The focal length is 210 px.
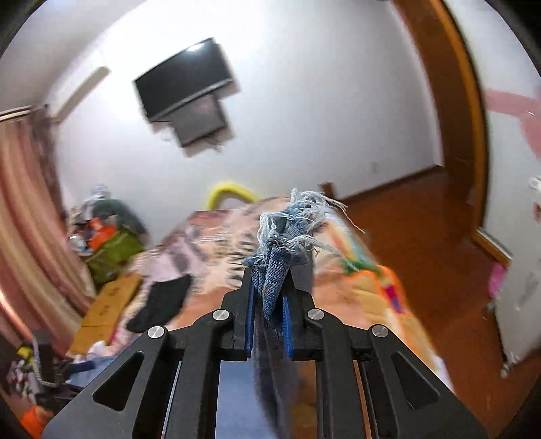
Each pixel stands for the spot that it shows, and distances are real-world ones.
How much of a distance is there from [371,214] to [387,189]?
44.7 cm

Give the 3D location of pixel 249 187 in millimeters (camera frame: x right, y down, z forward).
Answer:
(-124, -300, 1671)

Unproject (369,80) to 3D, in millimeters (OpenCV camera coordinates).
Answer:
(870, -1195, 1261)

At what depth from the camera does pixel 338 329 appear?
0.07m

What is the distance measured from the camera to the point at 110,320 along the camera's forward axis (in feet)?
2.14

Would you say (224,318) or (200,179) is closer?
(224,318)

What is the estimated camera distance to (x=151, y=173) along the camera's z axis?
157.1 cm

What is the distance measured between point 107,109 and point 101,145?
0.34m

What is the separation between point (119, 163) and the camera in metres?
1.50

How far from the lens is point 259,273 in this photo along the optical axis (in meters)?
0.10

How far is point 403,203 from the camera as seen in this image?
144.3 centimetres

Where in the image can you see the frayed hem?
(294, 220)

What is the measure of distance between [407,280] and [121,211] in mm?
2173

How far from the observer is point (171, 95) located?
124.4 centimetres

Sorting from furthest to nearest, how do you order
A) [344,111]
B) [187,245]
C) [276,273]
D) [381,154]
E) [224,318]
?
[381,154], [344,111], [187,245], [276,273], [224,318]

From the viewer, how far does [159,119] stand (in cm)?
134.1

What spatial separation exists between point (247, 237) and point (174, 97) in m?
1.28

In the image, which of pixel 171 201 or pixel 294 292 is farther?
pixel 171 201
